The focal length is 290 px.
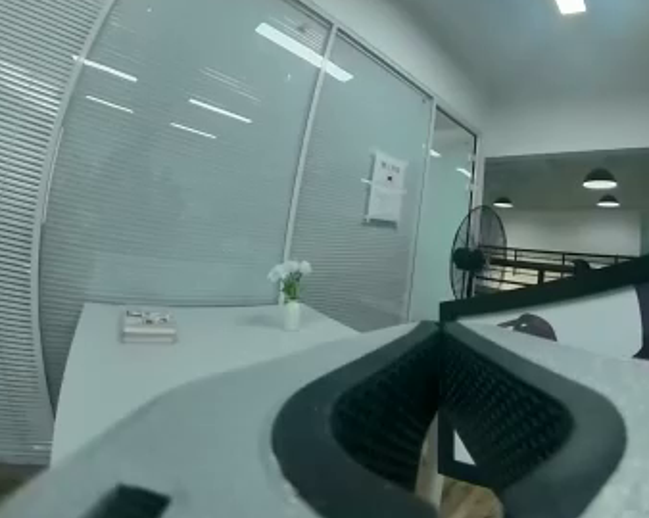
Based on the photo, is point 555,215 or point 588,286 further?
point 555,215

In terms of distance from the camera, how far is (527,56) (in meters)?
1.82

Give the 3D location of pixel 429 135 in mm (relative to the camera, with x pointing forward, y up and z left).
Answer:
(2077, 992, -802)

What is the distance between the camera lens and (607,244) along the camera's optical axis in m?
4.60

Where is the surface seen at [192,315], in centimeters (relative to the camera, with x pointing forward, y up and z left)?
(127.5, -24.1, 54.4)

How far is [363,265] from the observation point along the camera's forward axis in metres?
1.92

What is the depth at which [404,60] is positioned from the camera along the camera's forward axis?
1.77 meters

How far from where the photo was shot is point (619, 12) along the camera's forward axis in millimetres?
864

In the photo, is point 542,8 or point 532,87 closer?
point 542,8

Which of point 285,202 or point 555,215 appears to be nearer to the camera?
point 285,202

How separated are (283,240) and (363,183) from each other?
630 millimetres

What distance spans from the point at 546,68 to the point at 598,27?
73.0 centimetres

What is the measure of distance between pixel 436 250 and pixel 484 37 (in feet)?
6.86

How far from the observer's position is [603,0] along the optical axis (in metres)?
0.87

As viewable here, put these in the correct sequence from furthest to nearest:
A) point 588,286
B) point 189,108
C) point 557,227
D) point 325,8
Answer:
point 557,227
point 325,8
point 189,108
point 588,286

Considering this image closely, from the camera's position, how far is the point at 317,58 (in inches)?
56.34

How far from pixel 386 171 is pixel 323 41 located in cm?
93.5

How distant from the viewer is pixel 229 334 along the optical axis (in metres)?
1.14

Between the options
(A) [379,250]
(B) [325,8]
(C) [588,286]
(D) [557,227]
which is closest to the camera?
(C) [588,286]

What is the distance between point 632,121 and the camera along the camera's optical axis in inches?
54.19

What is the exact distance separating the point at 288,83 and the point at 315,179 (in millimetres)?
535

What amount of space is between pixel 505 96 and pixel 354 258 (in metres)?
2.56

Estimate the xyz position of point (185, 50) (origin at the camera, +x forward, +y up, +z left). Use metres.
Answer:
(1.087, 0.826, 0.673)
